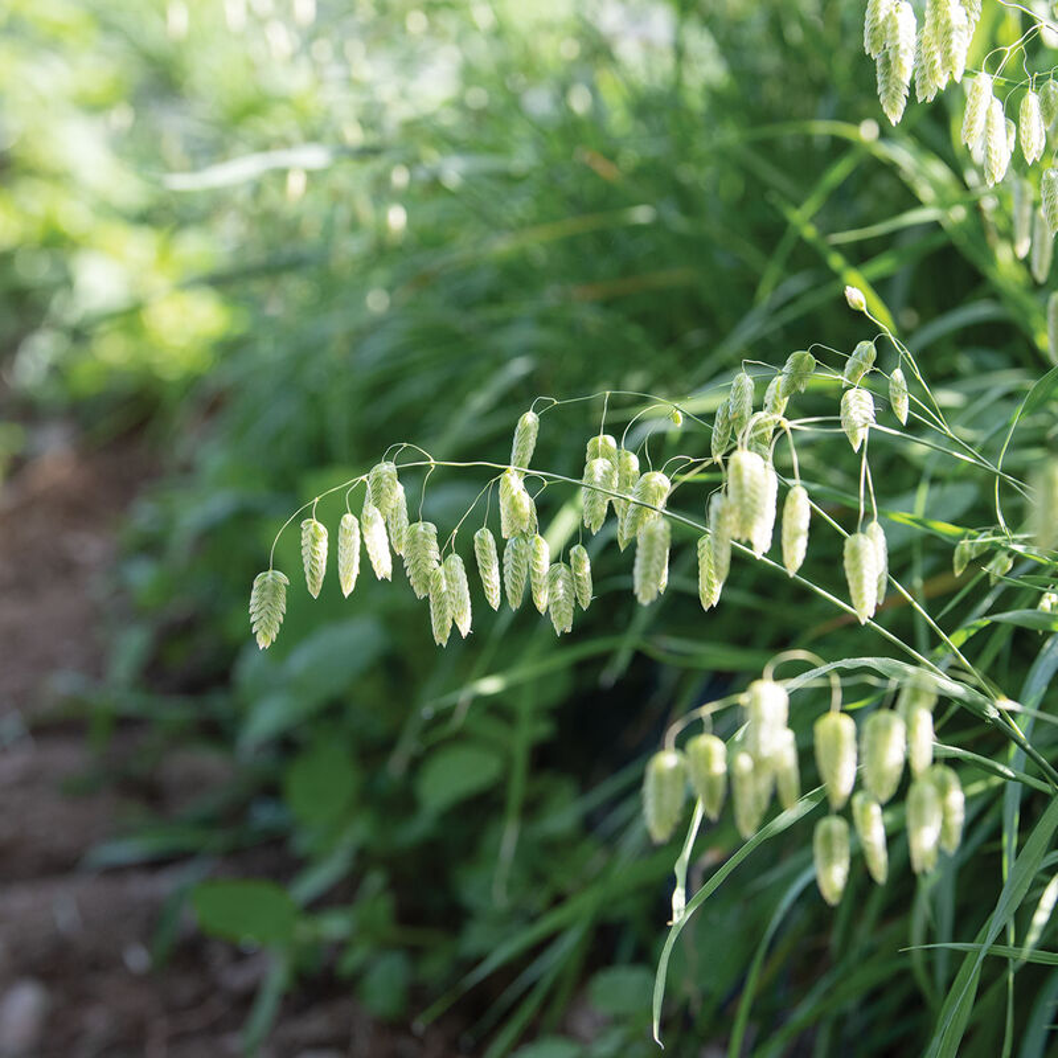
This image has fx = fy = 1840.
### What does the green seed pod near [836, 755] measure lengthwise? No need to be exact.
16 mm

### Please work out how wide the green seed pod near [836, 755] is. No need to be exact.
7 mm

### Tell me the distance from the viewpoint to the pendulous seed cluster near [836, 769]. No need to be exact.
315 mm

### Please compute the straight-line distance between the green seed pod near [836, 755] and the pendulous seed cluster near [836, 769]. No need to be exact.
3 mm

